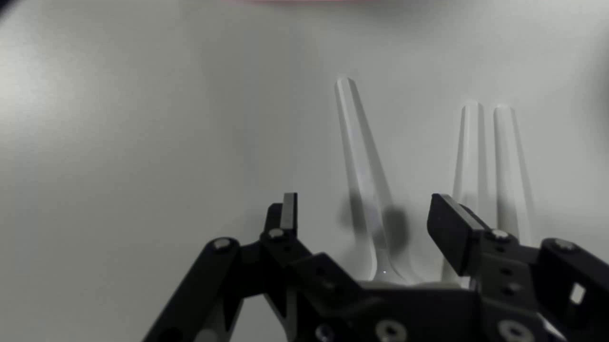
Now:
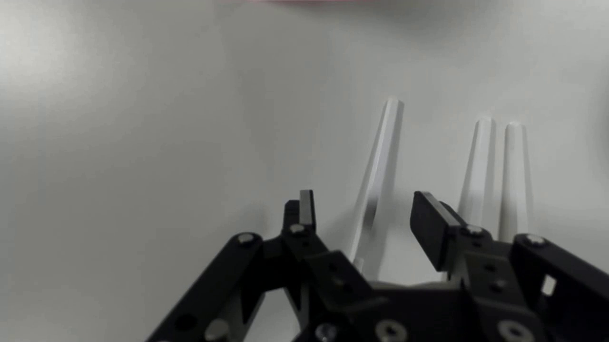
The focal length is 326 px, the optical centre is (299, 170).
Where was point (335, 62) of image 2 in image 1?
[308, 56]
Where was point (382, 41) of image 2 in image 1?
[355, 30]
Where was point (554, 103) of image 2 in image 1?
[541, 83]
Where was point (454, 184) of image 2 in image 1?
[446, 178]
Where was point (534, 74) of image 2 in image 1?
[518, 54]
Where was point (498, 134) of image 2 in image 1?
[487, 121]
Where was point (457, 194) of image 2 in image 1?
[450, 190]
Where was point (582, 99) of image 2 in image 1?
[571, 77]
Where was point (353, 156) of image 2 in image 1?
[335, 155]
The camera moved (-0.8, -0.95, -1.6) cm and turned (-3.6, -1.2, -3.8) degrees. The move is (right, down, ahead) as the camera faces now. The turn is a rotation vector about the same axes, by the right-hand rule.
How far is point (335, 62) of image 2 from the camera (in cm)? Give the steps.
Match in image 1: (308, 56)
Lens distortion: small
With the camera's turn undone = (308, 56) rotated by (3.6, 1.2, 3.8) degrees = (324, 33)
Disparity in y = 33 - 62 = -29 px
Pixels from centre = 33 - 170 = -137 px
Depth = (focal length × move down - pixels from centre × move ahead) / disparity = (326 × (-0.95) - (-137) × (-1.6)) / (-29) = (-309.7 - 219.2) / (-29) = -528.9 / (-29) = 18.2 cm
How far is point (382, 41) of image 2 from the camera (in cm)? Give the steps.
Match in image 1: (355, 30)
Lens distortion: small
With the camera's turn undone = (355, 30) rotated by (3.6, 1.2, 3.8) degrees = (374, 9)
Disparity in y = 9 - 41 = -32 px
Pixels from centre = 9 - 170 = -161 px
Depth = (focal length × move down - pixels from centre × move ahead) / disparity = (326 × (-0.95) - (-161) × (-1.6)) / (-32) = (-309.7 - 257.6) / (-32) = -567.3 / (-32) = 17.7 cm
